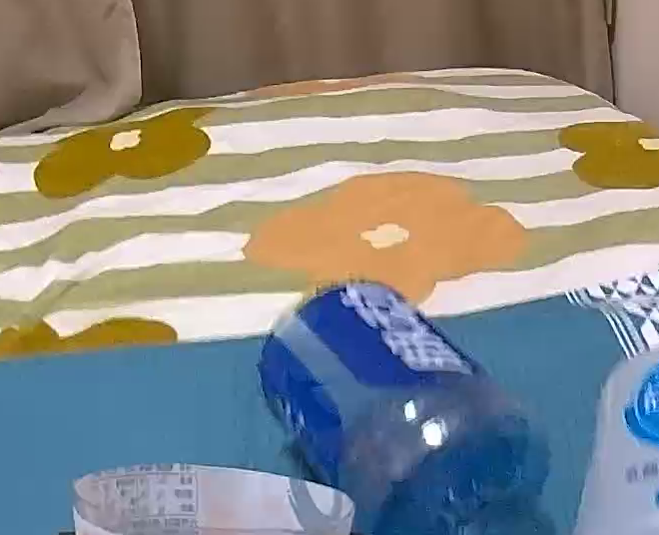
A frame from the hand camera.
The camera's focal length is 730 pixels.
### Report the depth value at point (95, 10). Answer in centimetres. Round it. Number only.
116

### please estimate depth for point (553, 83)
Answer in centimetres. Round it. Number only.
125

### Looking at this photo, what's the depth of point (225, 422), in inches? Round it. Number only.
11

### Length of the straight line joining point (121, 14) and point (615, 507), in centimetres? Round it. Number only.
116

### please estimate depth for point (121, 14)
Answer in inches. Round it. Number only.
45

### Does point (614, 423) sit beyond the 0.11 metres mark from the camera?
Yes

